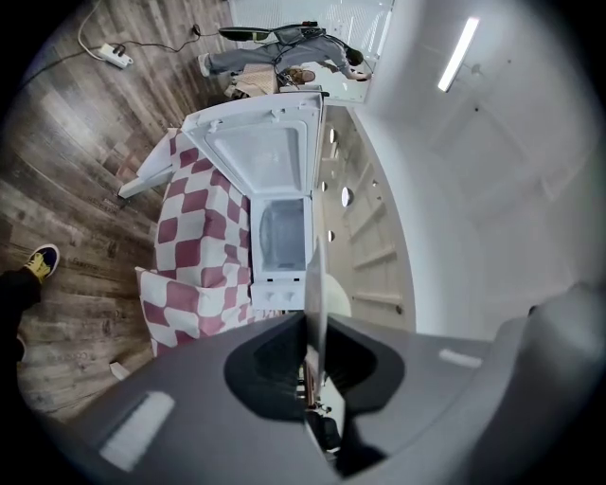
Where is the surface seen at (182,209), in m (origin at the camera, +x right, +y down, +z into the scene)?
(-0.344, -0.091, 0.323)

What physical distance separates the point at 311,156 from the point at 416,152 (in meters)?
3.063

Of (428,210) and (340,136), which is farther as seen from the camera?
(340,136)

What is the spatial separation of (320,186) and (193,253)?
6290 mm

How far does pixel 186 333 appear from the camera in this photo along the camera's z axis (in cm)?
24.8

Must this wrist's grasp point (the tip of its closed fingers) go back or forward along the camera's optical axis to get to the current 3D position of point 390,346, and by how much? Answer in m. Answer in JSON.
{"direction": "back", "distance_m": 0.057}

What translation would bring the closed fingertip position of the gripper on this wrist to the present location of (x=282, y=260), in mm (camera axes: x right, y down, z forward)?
(-97, 18, 448)

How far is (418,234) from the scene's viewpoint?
1525mm

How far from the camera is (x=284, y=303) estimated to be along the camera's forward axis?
512mm

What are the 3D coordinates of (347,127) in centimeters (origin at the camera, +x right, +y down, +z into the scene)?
(141.6, -380.4, 387.5)

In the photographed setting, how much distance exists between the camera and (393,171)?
5.935 ft

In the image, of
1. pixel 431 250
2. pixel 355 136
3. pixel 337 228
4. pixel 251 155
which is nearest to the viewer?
pixel 251 155

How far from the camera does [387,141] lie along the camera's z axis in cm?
204.5

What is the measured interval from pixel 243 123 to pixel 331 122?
5275 millimetres

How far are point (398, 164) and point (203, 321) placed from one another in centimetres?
274.4

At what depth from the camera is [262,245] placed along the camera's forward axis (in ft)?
1.841

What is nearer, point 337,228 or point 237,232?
point 237,232

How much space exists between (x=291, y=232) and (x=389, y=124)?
11.472 feet

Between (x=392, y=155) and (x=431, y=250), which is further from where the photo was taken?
(x=392, y=155)

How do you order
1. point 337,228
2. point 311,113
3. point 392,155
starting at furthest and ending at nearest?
point 337,228, point 392,155, point 311,113

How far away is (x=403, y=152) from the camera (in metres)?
1.976

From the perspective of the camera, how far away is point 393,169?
182.7 cm

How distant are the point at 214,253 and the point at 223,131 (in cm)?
27.2

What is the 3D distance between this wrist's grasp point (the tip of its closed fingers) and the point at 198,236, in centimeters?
33.8

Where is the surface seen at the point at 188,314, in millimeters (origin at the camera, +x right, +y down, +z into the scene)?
(-260, 164, 247)

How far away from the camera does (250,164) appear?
330 millimetres

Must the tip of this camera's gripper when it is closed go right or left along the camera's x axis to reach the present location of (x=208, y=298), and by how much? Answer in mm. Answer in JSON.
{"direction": "left", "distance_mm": 229}
